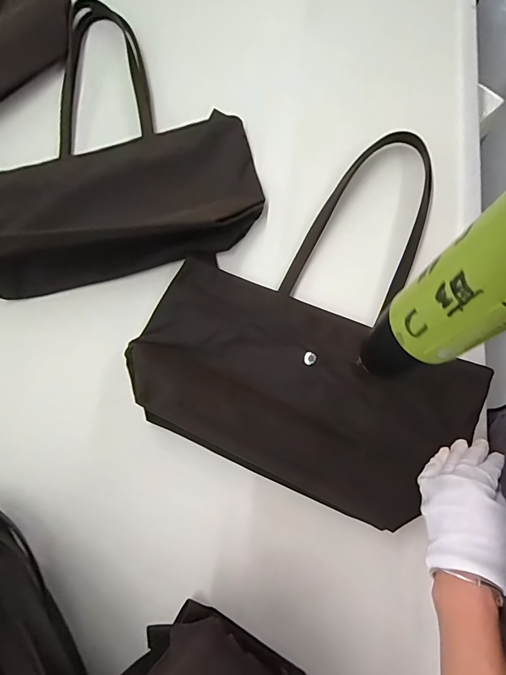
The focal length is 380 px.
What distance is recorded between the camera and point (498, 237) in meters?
0.201

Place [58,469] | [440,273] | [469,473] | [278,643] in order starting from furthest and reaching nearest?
[58,469] > [278,643] > [469,473] > [440,273]

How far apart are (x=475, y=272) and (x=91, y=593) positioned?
1.568 ft

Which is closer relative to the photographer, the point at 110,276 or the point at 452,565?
the point at 452,565

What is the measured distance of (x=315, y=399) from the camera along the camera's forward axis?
44.6 centimetres

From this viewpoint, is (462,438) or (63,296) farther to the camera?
(63,296)

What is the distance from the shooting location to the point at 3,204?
1.944 ft

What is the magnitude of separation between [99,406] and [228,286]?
0.239m

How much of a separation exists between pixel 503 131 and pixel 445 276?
5.761 feet

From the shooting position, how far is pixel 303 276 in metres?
0.590

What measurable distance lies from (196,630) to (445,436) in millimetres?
313

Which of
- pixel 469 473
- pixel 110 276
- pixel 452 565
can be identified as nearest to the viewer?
pixel 452 565

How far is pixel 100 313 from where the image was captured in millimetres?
559

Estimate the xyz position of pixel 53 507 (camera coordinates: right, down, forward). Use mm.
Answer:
(-233, 205, 465)

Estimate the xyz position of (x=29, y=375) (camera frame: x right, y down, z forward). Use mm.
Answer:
(-294, 55, 545)

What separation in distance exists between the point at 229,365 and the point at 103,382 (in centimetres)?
18.6

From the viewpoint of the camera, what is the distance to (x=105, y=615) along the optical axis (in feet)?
1.280

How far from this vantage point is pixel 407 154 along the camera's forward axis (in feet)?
1.812

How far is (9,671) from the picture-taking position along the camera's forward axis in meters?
0.311

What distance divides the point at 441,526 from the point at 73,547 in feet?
1.316

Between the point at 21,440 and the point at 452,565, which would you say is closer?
the point at 452,565

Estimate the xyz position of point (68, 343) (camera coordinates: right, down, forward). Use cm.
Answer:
(-24.8, 1.2, 55.4)

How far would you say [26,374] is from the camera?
54.6cm
